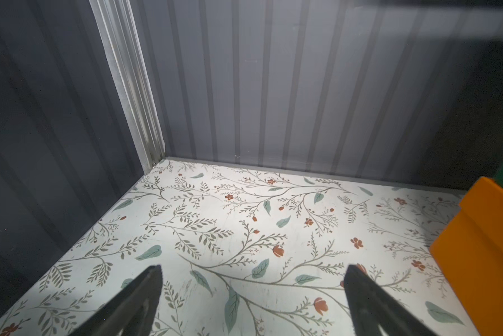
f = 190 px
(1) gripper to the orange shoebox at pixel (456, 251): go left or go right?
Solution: right
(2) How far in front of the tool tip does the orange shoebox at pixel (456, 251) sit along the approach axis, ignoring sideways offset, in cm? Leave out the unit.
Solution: 9.7
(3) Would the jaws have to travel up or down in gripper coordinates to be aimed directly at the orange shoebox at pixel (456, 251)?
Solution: down
